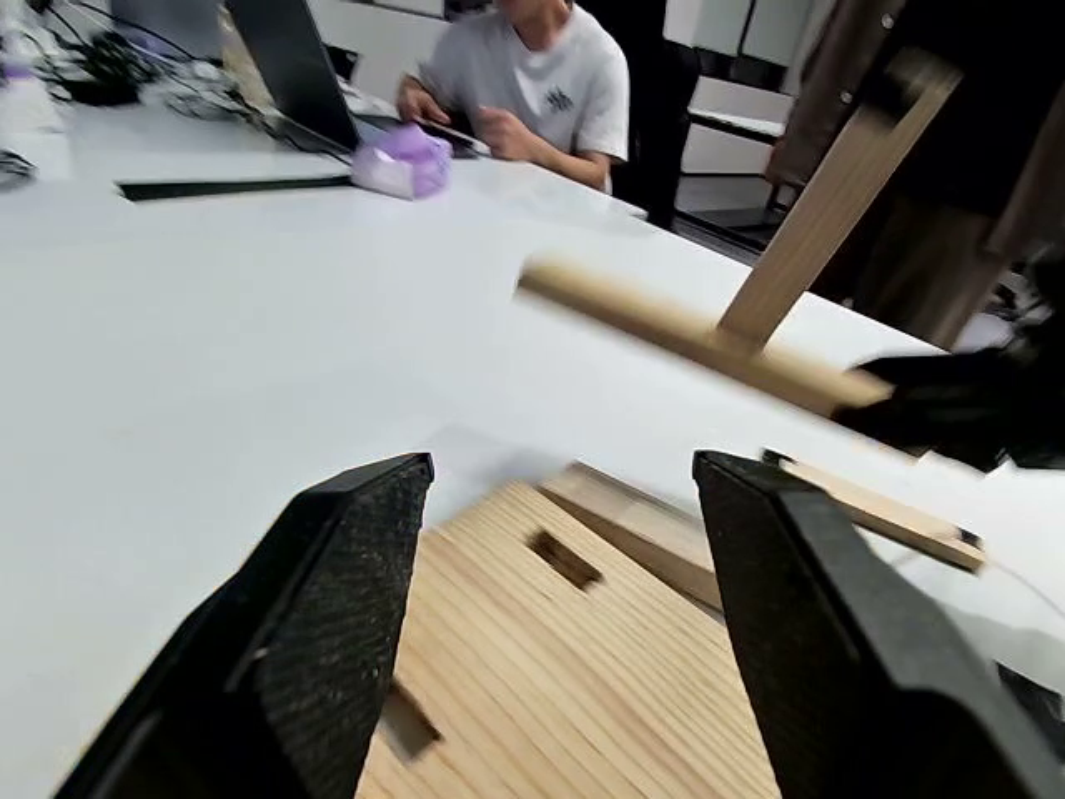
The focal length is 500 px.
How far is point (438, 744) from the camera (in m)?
0.150
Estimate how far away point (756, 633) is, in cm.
7.2
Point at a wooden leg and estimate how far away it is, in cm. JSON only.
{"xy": [871, 148], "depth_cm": 17.7}
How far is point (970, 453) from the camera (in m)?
0.207
